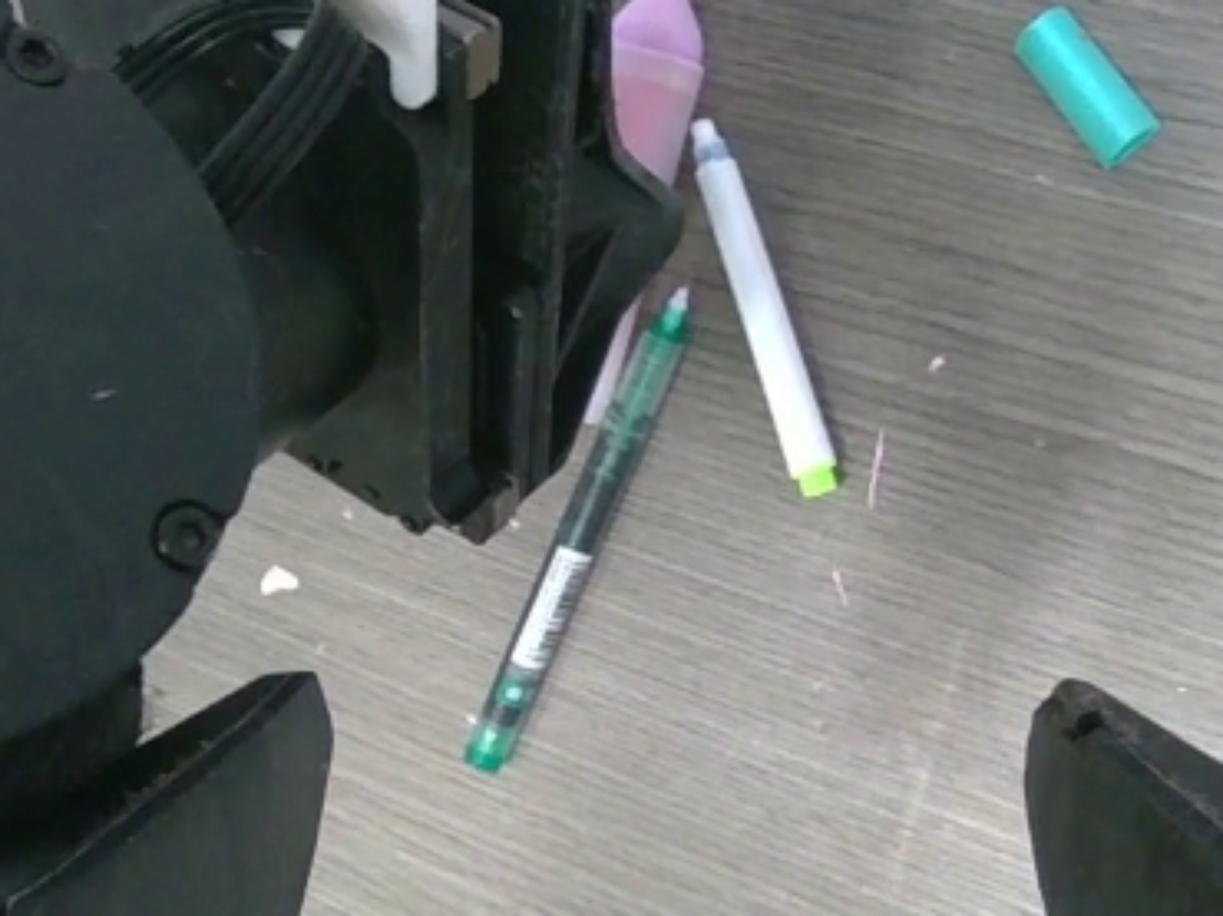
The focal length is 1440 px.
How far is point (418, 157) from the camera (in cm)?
17.7
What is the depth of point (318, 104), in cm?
16.5
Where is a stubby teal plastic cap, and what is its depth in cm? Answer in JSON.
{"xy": [1056, 47], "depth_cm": 26.9}
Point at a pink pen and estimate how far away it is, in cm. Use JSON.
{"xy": [656, 24], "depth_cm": 29.2}
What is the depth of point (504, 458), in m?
0.23
